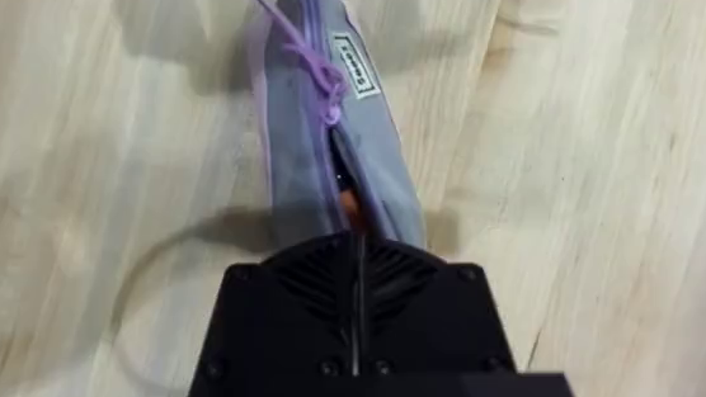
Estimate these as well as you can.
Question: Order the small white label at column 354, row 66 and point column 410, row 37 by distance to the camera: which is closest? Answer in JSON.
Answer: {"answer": "small white label at column 354, row 66"}

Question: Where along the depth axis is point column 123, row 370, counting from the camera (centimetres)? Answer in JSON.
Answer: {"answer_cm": 30.0}

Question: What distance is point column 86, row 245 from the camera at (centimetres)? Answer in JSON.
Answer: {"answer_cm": 29.7}

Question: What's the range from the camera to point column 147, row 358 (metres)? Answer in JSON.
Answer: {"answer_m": 0.301}

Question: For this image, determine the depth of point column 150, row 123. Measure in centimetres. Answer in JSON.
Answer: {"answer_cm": 29.9}

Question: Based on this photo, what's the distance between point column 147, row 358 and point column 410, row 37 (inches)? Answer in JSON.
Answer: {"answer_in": 10.8}

